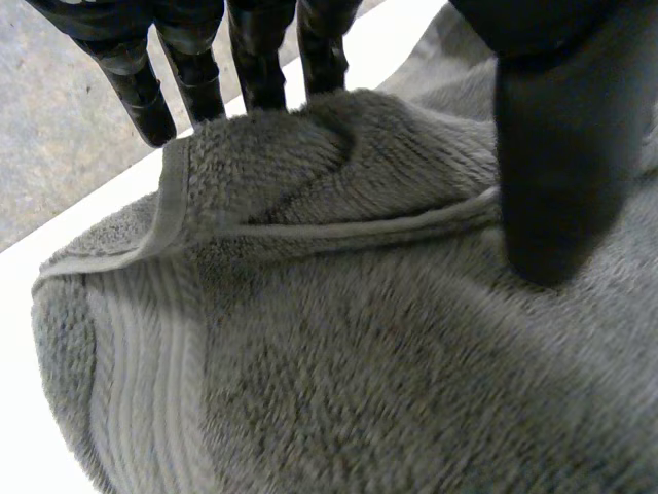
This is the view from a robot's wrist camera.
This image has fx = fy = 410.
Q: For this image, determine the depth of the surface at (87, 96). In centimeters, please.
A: Measured from the camera, the surface at (87, 96) is 48.0 cm away.
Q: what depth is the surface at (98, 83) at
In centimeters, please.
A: The photo places the surface at (98, 83) at a depth of 48.1 cm.
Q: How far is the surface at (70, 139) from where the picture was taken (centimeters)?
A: The camera sees the surface at (70, 139) at a depth of 48.6 cm.
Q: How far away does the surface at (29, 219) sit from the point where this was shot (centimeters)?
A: Looking through the camera, the surface at (29, 219) is about 49.1 cm away.
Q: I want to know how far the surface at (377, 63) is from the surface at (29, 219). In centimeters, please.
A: Going straight from the surface at (377, 63) to the surface at (29, 219) covers 45.3 cm.
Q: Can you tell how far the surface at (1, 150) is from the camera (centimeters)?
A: The camera depth at the surface at (1, 150) is 45.6 cm.
